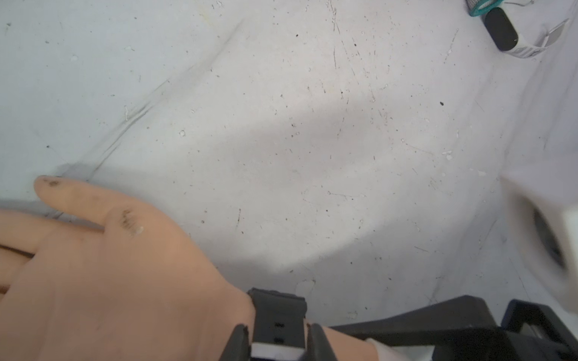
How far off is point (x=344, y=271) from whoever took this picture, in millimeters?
179 millimeters.
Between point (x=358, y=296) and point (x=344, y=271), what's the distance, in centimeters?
1.8 centimeters.
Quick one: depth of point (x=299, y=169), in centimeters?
19.1 centimeters.
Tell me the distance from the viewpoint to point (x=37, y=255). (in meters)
0.114 meters.
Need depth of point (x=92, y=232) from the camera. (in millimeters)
121 millimeters.
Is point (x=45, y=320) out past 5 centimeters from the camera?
Yes.
